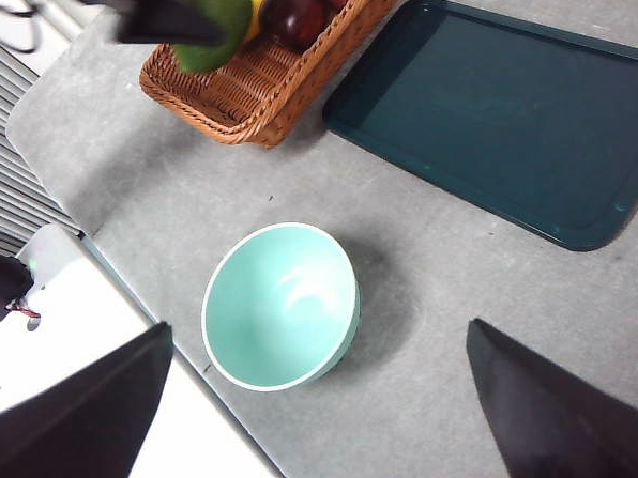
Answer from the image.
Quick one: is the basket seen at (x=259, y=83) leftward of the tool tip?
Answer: yes
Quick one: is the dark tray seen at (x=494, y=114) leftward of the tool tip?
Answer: no
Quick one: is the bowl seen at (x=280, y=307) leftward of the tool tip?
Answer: yes
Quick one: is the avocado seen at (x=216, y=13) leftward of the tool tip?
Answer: yes
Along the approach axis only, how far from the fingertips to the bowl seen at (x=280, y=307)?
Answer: Still 23.6 cm.
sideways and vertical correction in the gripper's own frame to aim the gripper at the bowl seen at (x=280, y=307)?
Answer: To line the gripper up with the bowl seen at (x=280, y=307) in its own frame, it should move 3.2 cm left and 13.7 cm down.
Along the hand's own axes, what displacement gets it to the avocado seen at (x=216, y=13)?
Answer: It's 9.0 cm left, 8.7 cm up and 35.5 cm forward in the gripper's frame.
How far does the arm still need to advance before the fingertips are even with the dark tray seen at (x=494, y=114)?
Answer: 29.1 cm in the pointing direction.
